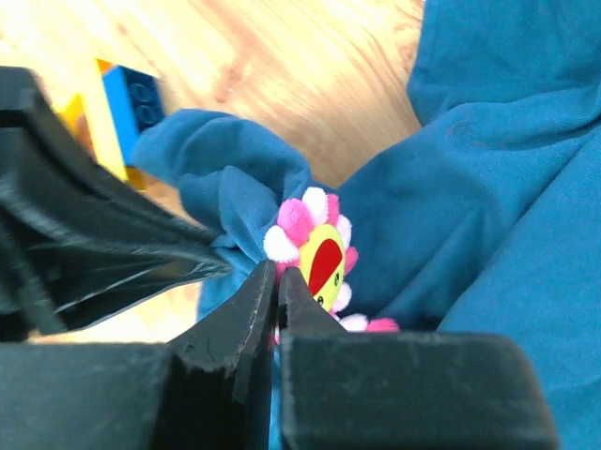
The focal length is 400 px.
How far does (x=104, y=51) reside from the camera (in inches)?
11.90

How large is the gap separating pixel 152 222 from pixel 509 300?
153 millimetres

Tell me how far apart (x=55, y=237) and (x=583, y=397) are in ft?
0.733

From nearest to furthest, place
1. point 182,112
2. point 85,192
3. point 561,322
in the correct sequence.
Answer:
point 85,192, point 561,322, point 182,112

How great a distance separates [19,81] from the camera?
11.9cm

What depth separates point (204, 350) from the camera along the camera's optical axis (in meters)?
0.072

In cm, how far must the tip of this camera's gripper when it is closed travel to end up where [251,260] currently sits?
4.1

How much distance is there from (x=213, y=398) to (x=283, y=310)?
0.164 ft

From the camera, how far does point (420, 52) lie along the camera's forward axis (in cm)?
22.1

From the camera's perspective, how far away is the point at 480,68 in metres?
0.207

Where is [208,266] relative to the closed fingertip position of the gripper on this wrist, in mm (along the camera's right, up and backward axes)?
(-36, -3, -41)

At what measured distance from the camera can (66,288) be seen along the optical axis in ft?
0.510

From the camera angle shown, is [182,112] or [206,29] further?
[206,29]

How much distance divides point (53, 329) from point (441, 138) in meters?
0.189

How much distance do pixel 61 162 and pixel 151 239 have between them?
0.142 feet

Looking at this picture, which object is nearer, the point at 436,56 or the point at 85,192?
the point at 85,192

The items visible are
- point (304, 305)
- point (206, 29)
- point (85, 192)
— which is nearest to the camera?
point (304, 305)

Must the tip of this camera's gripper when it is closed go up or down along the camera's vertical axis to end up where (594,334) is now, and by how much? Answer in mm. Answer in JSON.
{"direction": "down", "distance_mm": 29}

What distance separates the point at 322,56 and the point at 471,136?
0.109 m

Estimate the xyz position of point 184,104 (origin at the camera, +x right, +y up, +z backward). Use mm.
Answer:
(-81, 84, -280)

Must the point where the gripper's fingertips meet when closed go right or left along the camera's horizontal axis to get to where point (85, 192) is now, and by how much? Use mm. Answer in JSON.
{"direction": "left", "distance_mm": 68}

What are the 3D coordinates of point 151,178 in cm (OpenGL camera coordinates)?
(-10.8, 3.4, -28.9)

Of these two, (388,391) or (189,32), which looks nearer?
(388,391)

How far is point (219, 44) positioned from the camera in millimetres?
270

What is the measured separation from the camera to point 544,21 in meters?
0.197

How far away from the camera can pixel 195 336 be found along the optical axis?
81 mm

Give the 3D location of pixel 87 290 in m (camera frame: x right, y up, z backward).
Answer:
(-0.086, -0.026, -0.160)
